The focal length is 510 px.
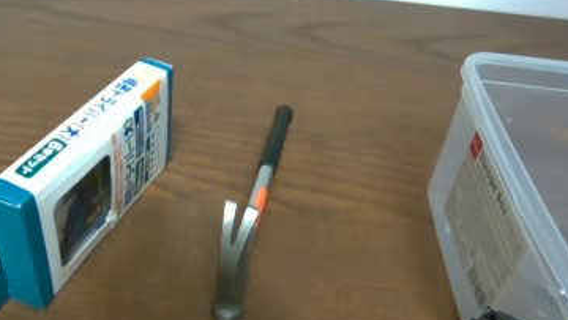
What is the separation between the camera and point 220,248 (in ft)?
0.98

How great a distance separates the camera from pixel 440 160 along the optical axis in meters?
0.33

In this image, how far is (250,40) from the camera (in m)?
0.50

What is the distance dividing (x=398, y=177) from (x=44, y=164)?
243 mm

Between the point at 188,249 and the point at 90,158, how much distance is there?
0.09m

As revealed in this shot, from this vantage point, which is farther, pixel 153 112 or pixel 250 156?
pixel 250 156

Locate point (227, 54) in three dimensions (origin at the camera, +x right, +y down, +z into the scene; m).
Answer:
(-0.053, -0.098, 0.472)

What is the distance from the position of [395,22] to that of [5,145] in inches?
16.19

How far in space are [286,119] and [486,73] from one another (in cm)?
14.5

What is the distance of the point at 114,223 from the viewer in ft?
0.96

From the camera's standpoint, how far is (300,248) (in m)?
0.31

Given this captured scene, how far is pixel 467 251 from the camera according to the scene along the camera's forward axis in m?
0.28

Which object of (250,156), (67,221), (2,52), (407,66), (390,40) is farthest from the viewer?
(390,40)

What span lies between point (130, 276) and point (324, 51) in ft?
1.00

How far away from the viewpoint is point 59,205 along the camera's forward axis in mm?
225

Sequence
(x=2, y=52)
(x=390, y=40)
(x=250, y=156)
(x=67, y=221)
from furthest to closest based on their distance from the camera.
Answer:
(x=390, y=40), (x=2, y=52), (x=250, y=156), (x=67, y=221)

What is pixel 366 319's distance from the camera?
280 millimetres

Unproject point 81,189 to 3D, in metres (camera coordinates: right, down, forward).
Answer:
(-0.099, 0.015, 0.240)

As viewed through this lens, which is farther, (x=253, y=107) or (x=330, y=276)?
(x=253, y=107)

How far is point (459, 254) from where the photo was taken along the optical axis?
0.961ft

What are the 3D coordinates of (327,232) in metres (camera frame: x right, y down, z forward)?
(0.025, 0.045, 0.323)

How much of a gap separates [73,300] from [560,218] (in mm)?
313

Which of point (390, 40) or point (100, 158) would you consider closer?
point (100, 158)
